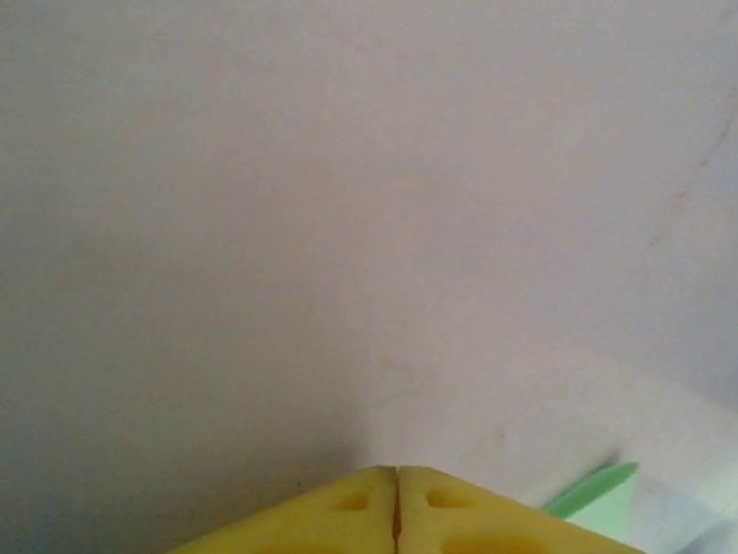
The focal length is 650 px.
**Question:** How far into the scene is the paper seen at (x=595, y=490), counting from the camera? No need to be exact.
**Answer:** Approx. 6 inches.

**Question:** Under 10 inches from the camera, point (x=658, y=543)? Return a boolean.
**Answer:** True

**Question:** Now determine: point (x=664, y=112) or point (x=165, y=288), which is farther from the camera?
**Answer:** Point (x=664, y=112).

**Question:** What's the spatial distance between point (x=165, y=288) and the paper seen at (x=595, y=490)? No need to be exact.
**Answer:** Approx. 5 inches.

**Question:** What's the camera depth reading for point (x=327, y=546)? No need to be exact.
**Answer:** Approx. 3 inches.

